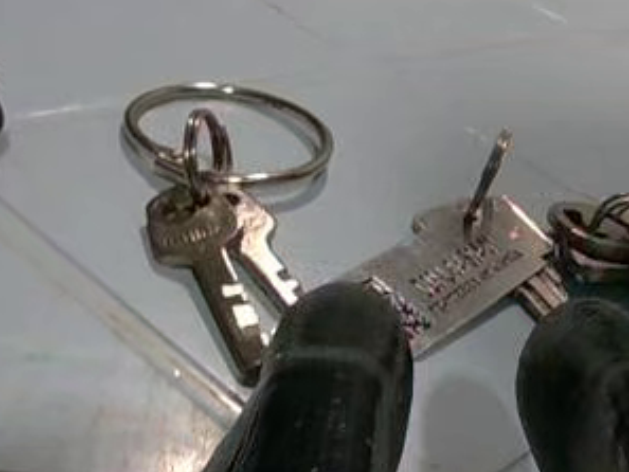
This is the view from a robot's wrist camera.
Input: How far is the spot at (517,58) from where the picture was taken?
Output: Around 0.260 m
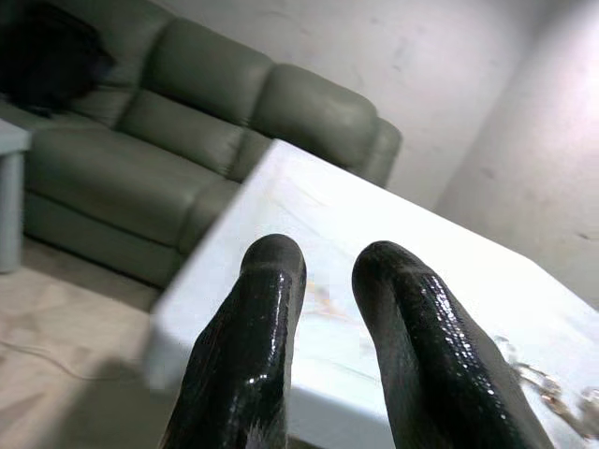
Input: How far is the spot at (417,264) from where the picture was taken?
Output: Around 0.083 m
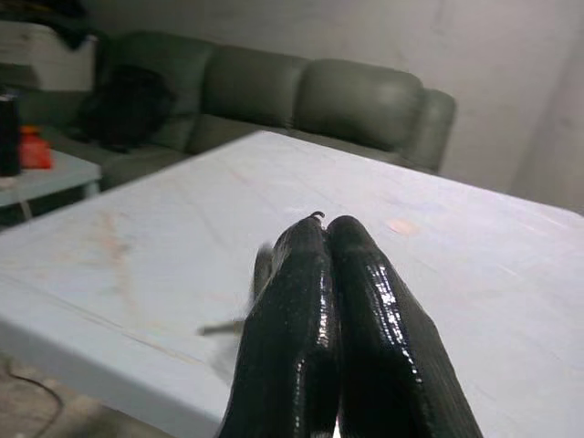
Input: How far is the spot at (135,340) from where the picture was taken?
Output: Around 0.275 m
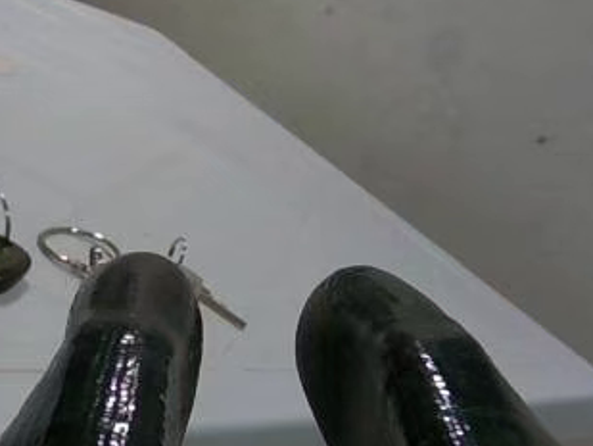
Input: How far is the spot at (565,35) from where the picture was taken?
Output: Around 0.862 m
